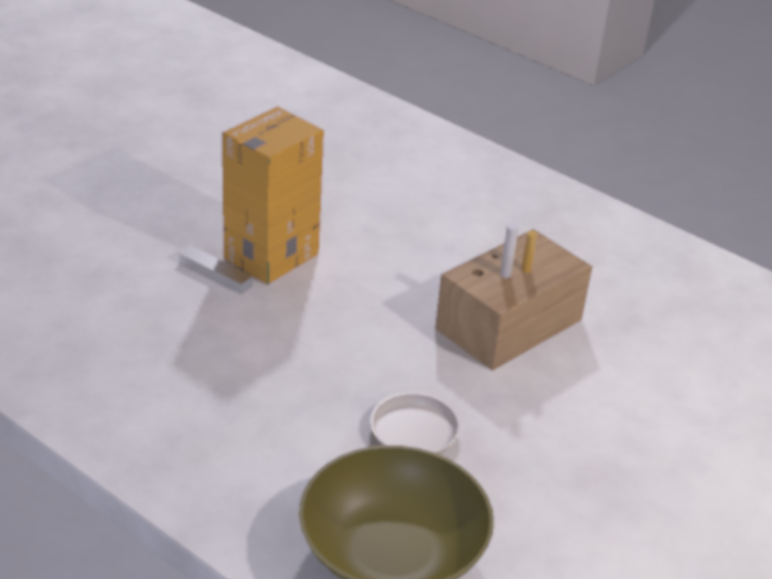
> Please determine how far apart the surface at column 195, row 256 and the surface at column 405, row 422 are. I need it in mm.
approx. 262 mm
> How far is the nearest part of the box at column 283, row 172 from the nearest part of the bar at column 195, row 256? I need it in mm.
approx. 9 mm
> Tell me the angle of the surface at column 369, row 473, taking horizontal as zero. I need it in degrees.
approx. 53°
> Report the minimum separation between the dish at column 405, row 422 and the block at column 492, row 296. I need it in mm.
approx. 66 mm
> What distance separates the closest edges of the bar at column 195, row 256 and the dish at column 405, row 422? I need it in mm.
approx. 182 mm
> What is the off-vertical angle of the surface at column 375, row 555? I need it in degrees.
approx. 90°
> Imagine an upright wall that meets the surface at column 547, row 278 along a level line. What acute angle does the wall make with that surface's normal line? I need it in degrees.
approx. 0°
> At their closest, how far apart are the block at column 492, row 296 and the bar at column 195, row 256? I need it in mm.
approx. 162 mm
